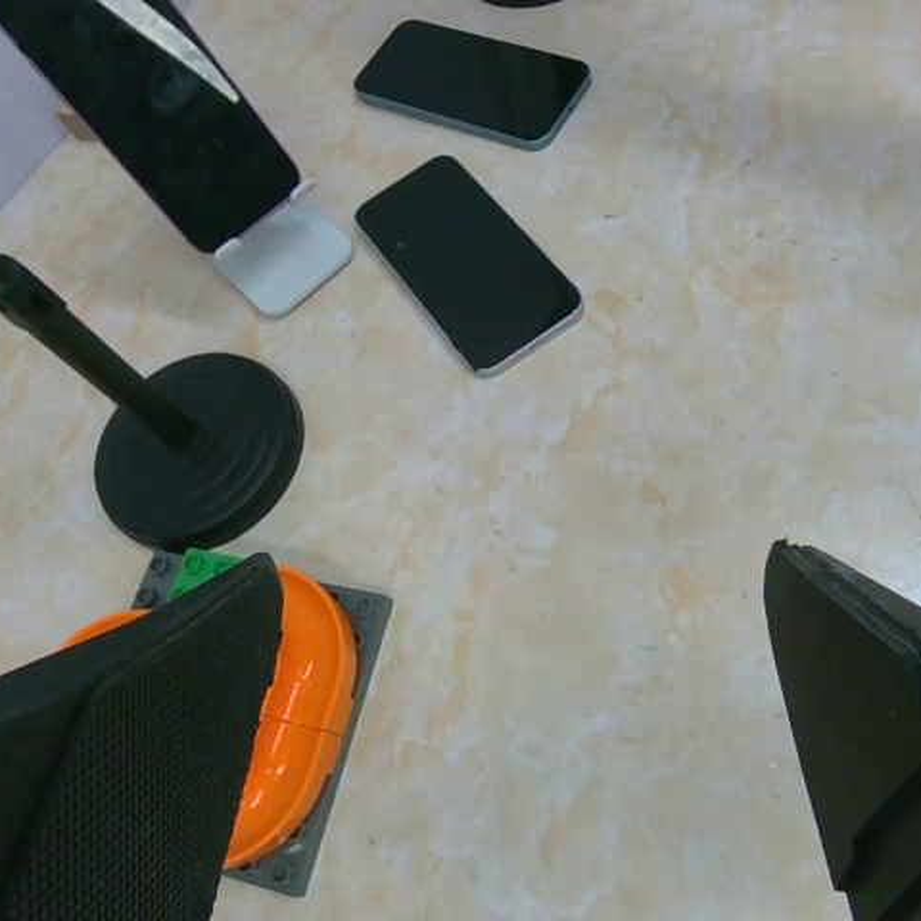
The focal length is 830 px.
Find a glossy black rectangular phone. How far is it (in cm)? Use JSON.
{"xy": [121, 56], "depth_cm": 39.6}
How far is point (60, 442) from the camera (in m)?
0.47
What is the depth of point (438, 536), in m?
0.40
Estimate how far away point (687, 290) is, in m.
0.43
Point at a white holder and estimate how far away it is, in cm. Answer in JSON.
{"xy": [290, 250], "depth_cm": 48.6}
